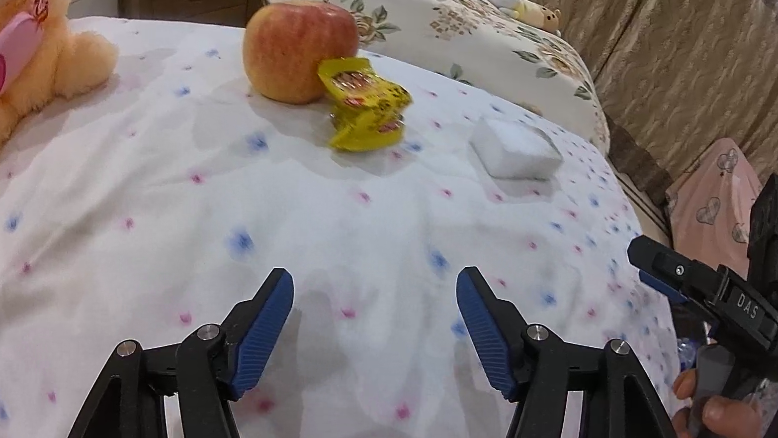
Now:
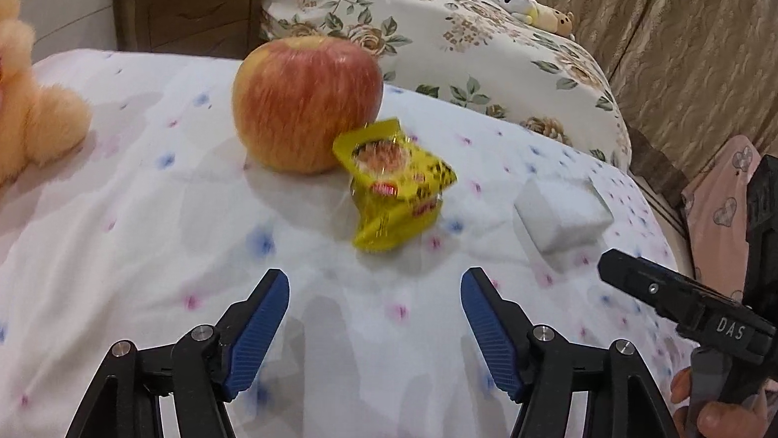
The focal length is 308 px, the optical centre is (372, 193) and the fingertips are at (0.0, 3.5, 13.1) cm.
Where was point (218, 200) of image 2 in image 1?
[225, 115]
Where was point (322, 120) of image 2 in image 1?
[311, 52]
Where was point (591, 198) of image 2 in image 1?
[540, 139]
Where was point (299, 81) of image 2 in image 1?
[296, 25]
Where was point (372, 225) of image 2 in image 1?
[344, 131]
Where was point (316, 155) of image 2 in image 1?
[305, 81]
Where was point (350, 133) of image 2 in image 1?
[331, 63]
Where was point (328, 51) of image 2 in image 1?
[319, 7]
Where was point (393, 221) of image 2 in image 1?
[360, 127]
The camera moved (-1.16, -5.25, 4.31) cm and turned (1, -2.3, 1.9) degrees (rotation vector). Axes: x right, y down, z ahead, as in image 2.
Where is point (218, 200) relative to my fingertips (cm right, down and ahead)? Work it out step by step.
Same point in image 1: (225, 115)
Lens distortion: too large to triangulate
Estimated depth ≈ 16.0 cm
Right of the camera ≈ -8.7 cm
Down from the camera ≈ 0.4 cm
Offset = (right, down, depth) − fingertips = (-8.7, 0.4, 16.0) − (0.0, 3.5, 13.1) = (-8.7, -3.1, 2.9) cm
Between the fingers? no
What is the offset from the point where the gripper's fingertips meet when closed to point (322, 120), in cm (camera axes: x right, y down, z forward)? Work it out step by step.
Same point in image 1: (311, 52)
Lens distortion: too large to triangulate
Estimated depth ≈ 14.4 cm
Right of the camera = (x − centre x) × depth ÷ focal length = (322 − 372) × 14.4 ÷ 308 = -2.3 cm
Down from the camera = (y − centre y) × depth ÷ focal length = (120 − 193) × 14.4 ÷ 308 = -3.4 cm
Offset = (right, down, depth) − fingertips = (-2.3, -3.4, 14.4) − (0.0, 3.5, 13.1) = (-2.3, -6.9, 1.3) cm
Between the fingers? no
